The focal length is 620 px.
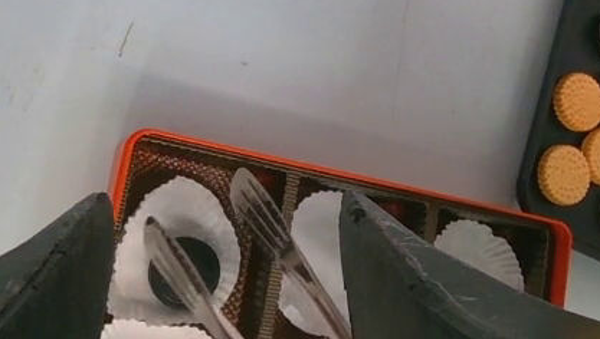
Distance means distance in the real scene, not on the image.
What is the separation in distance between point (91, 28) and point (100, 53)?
18 millimetres

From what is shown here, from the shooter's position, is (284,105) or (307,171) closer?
(307,171)

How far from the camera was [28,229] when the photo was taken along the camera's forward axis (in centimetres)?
37.2

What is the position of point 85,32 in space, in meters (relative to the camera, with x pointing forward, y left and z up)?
(0.390, 0.141, 0.090)

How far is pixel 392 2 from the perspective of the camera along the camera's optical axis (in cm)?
48.2

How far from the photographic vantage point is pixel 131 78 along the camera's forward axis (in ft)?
1.314

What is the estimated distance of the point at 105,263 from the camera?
5.27 inches

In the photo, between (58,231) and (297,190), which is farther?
(297,190)

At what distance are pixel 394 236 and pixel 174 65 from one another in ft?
1.070

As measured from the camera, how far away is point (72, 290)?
0.345ft

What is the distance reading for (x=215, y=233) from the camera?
405 millimetres

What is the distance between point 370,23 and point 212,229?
0.653 feet

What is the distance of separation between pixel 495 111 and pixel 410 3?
0.365 ft

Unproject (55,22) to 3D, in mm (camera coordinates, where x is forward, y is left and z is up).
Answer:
(382, 159, 96)

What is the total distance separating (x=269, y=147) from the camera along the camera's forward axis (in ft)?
1.433

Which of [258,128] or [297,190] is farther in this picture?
[258,128]

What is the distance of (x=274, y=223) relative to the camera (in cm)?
39.6

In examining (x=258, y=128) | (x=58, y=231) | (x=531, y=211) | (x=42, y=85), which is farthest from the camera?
(x=531, y=211)

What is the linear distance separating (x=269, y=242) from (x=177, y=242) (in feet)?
0.194

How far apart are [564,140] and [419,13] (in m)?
0.165

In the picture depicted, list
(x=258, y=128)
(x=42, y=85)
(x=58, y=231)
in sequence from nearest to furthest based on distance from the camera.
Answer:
(x=58, y=231) → (x=42, y=85) → (x=258, y=128)

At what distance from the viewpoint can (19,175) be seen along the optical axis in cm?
37.0

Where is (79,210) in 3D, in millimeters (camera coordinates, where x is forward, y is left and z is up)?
(126, 46, -9)
